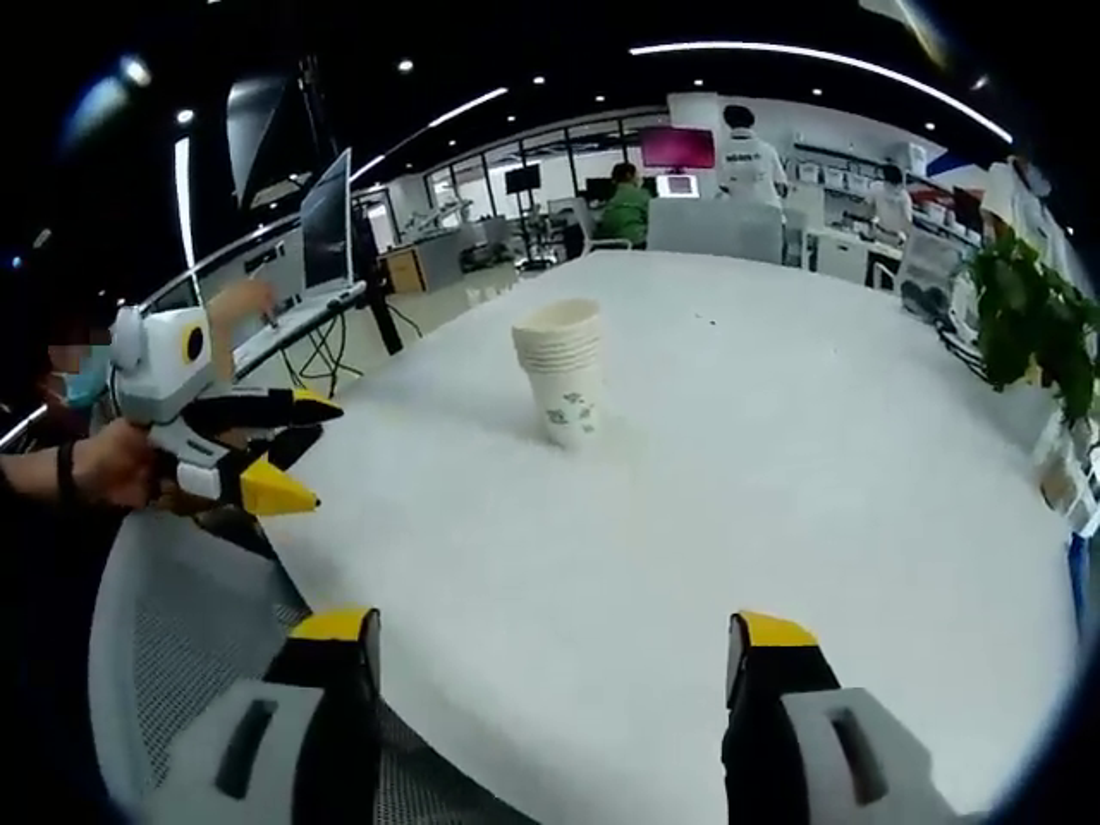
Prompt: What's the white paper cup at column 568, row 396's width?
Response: 2 inches

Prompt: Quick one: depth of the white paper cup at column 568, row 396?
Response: 11 inches

